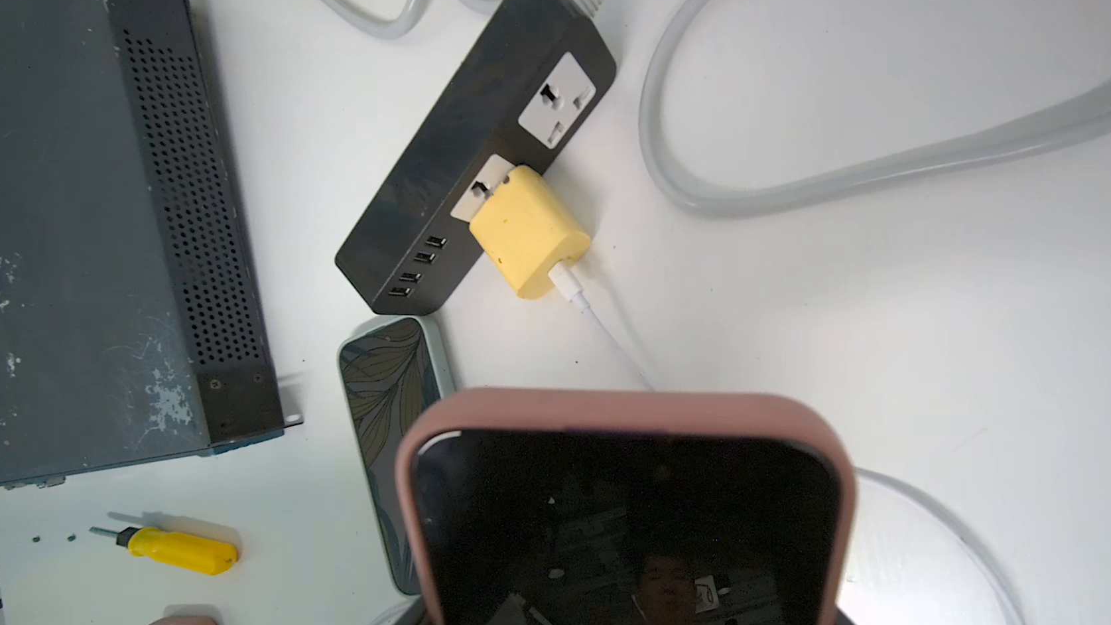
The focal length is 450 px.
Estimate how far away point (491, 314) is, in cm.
24.7
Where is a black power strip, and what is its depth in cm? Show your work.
Pixel: (528, 86)
Edges: (373, 310), (579, 9)
Size in pixels = sqrt((579 - 373)**2 + (310 - 9)**2) = 365 px
True size ~ 15.3 cm
Distance from the camera = focal length * true size / size in pixels = 450 * 15.3 / 365 = 18.9 cm
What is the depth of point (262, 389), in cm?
29.3
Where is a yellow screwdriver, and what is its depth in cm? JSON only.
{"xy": [183, 551], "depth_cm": 32.1}
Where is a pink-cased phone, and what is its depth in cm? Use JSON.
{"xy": [475, 409], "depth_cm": 7.0}
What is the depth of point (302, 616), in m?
0.308
